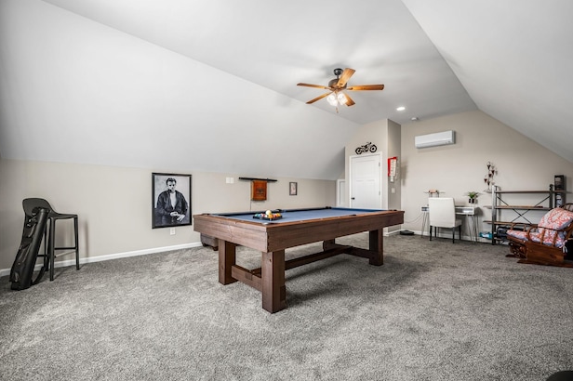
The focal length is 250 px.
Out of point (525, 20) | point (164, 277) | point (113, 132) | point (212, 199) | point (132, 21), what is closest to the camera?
point (525, 20)

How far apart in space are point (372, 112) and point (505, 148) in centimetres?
272

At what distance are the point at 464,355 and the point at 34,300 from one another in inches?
144

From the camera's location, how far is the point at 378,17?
2.46 meters

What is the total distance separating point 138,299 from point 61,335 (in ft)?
2.09

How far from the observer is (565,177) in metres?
4.41

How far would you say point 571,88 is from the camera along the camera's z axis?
209 centimetres

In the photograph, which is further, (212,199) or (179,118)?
(212,199)

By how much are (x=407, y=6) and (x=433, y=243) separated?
4.43 m

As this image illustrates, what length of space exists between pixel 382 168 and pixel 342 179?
1915 mm

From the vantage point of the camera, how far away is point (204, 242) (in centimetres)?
475

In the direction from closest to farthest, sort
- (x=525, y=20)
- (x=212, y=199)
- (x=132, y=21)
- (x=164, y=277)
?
(x=525, y=20) < (x=132, y=21) < (x=164, y=277) < (x=212, y=199)

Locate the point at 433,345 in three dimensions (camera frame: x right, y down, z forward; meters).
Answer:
(1.00, 1.05, 1.67)

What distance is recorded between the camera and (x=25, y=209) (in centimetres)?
301

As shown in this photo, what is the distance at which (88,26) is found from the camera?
2656mm

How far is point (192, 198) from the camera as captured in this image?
4767 mm

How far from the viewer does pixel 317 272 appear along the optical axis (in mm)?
3204

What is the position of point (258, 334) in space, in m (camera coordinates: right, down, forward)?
(-0.21, 1.06, 1.83)

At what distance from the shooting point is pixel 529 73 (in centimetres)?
232

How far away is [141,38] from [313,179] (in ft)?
16.7

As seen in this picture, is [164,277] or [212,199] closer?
[164,277]

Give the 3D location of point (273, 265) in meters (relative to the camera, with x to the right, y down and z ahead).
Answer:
(-0.11, 0.66, 2.21)

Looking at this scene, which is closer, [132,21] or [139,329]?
[139,329]
